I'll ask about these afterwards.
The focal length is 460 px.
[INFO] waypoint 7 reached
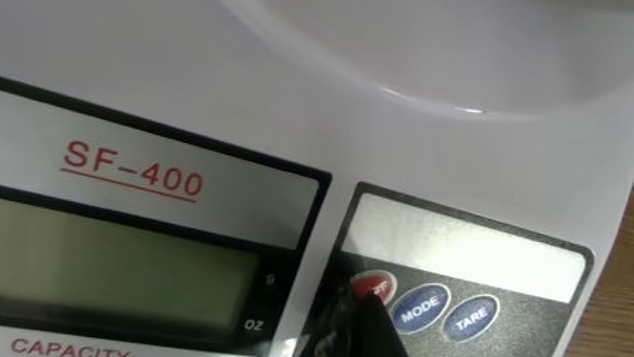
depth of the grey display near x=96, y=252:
9 centimetres
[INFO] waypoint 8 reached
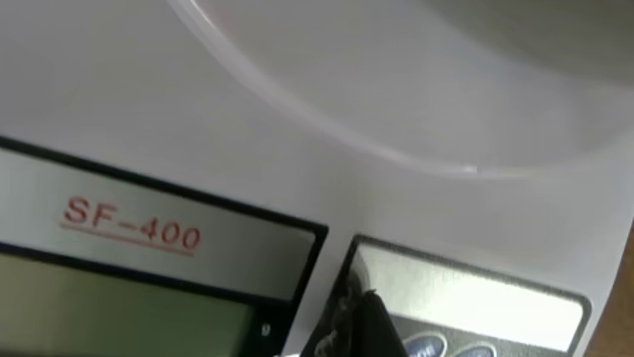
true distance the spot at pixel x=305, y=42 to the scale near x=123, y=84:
3 centimetres
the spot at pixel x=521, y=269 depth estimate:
11 centimetres
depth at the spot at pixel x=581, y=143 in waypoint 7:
11 centimetres
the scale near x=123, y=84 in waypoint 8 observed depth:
8 centimetres
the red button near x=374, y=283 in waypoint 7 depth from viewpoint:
10 centimetres
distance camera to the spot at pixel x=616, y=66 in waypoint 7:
10 centimetres
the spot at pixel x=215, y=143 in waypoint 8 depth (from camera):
9 centimetres
